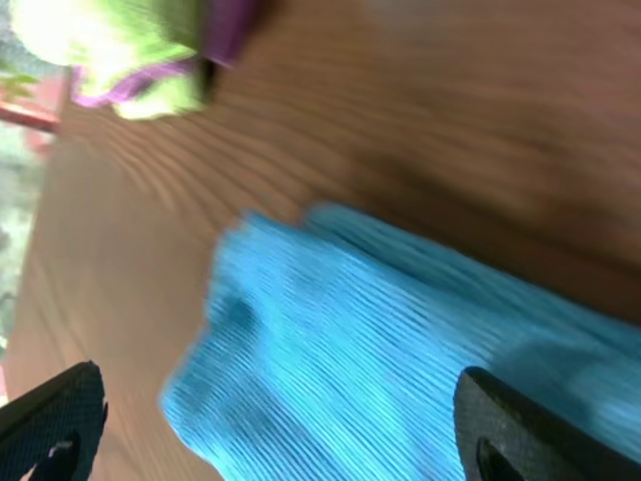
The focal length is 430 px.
Prompt: Give the depth of the point at (204, 372) relative to the camera. [centimeters] Just the number.
Response: 17.7

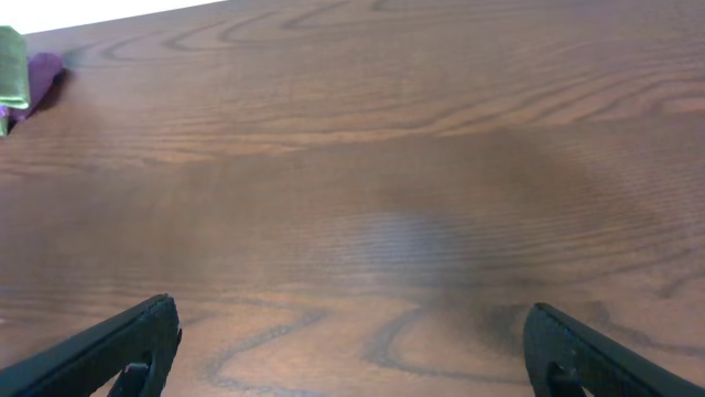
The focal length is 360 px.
Prompt: Give the depth of the point at (615, 214) relative to the camera. [centimeters] Just the number.
Response: 30.3

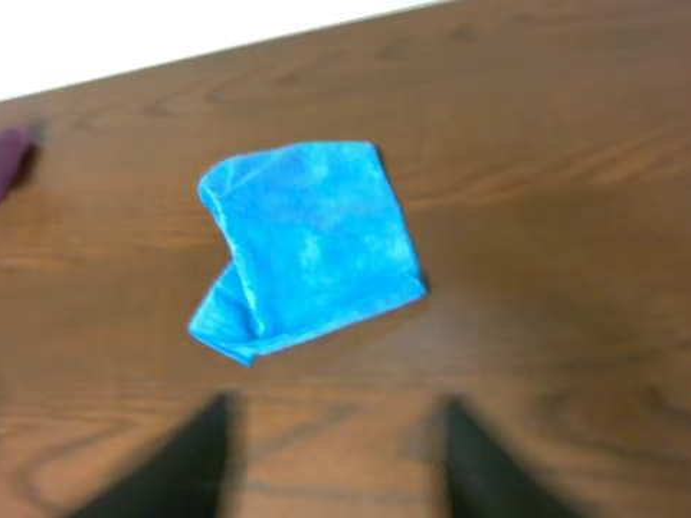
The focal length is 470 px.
Prompt: Give the depth of the point at (402, 285) relative to the camera. [centimeters] Just the number.
Response: 40.1

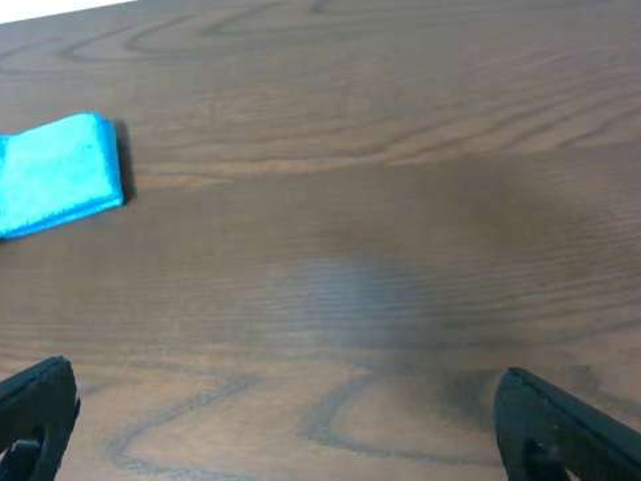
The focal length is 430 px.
Prompt: Give the depth of the point at (406, 290) relative to the camera. [centimeters] Just the number.
Response: 32.3

